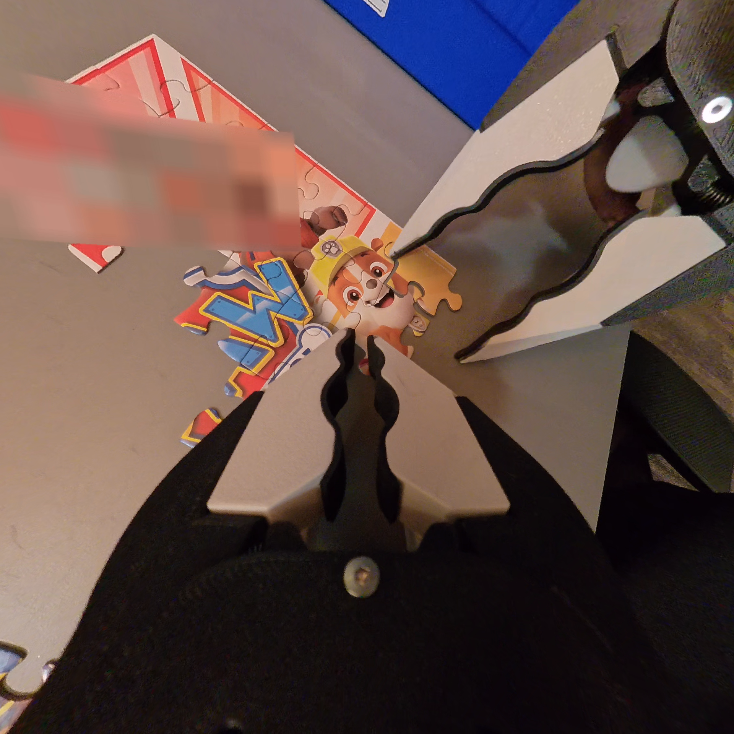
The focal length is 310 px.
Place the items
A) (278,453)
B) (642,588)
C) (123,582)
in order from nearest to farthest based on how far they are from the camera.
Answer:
(123,582) → (278,453) → (642,588)

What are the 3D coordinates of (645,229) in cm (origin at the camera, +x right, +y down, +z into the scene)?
(9.8, -4.8, 10.8)

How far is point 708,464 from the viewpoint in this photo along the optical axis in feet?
1.03

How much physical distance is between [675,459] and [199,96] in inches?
19.14

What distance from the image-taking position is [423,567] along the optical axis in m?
0.05

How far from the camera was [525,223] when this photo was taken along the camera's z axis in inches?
8.64

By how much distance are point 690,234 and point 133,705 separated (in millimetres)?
175

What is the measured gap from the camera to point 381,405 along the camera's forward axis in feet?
0.36

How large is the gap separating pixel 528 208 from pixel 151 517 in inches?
10.67

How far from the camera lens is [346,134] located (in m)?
0.18

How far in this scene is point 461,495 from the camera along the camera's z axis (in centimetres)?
6.7

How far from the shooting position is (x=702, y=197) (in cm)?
10.2

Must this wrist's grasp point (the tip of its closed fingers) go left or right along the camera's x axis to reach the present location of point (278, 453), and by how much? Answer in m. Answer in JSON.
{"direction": "left", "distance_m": 0.022}

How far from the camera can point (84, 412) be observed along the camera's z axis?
0.11 meters

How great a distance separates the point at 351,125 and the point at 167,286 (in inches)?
5.76

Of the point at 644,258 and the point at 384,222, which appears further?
the point at 384,222

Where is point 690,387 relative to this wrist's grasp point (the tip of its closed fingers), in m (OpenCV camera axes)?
(0.345, 0.036, 0.175)

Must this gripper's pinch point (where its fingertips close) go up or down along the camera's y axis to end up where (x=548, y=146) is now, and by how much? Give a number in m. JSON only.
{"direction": "up", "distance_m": 0.066}

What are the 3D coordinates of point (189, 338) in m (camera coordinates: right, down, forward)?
(-0.076, -0.012, 0.131)

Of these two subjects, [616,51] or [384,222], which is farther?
[384,222]

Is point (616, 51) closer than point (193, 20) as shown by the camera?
Yes

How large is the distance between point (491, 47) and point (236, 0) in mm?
151

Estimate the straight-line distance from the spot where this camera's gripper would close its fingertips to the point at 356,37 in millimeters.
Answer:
211

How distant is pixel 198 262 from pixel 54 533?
0.372 feet

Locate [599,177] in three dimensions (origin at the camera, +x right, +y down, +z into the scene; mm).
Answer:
(110, -90, 146)

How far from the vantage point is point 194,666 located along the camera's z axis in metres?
0.04

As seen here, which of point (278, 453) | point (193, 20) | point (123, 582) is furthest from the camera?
point (193, 20)
